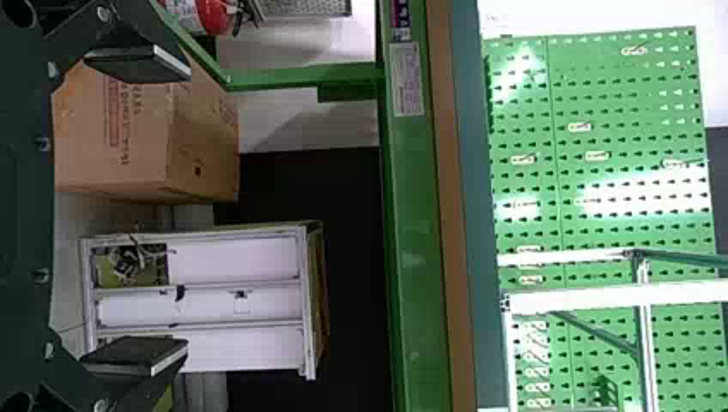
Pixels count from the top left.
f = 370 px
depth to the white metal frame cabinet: 88 cm
